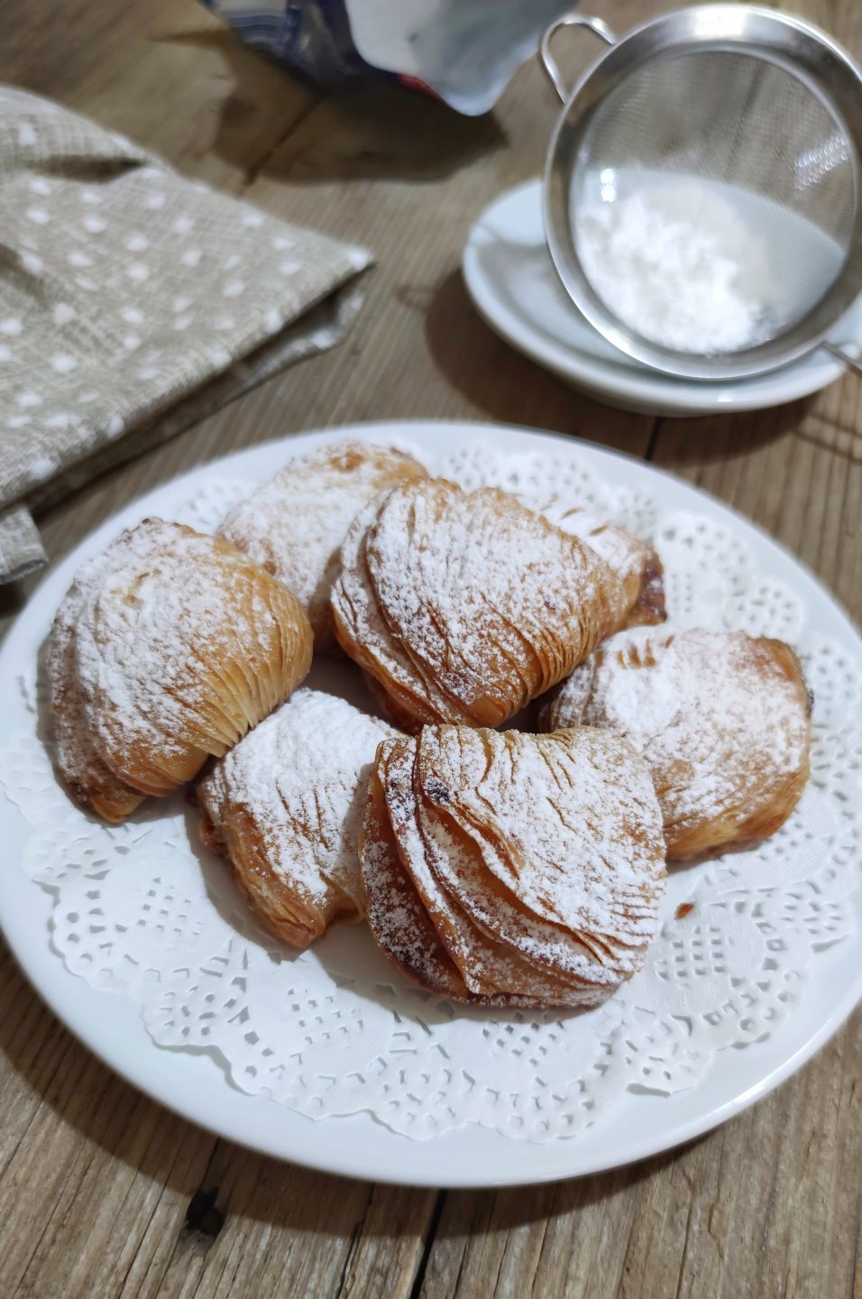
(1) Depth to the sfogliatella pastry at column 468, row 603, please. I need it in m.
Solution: 0.346 m
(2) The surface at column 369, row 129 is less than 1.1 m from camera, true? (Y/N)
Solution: Y
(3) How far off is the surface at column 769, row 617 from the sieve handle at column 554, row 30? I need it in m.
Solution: 0.246 m
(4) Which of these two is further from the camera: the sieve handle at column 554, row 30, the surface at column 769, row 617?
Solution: the sieve handle at column 554, row 30
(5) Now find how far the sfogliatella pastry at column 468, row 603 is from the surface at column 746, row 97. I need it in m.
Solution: 0.302 m
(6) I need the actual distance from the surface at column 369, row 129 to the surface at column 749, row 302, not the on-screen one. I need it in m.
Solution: 0.232 m
